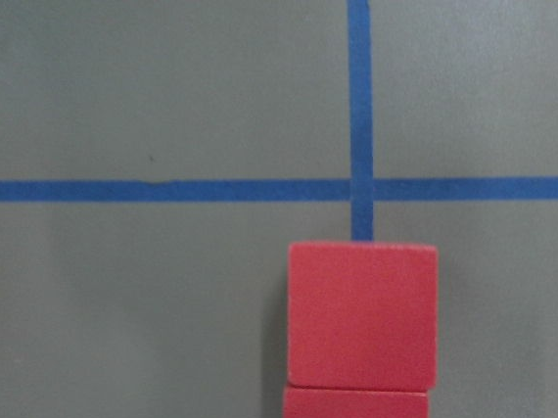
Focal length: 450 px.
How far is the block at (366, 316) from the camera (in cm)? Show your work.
Physical size: about 5.0 cm
Endpoints: (289, 315), (436, 317)
Size in the image = sqrt((436 - 289)^2 + (317 - 315)^2) = 147 px
Distance = focal length * physical size / size in the image = 450 * 5.0 / 147 = 15.3 cm
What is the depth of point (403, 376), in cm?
15.5
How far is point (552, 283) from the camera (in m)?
0.197
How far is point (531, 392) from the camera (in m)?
0.198
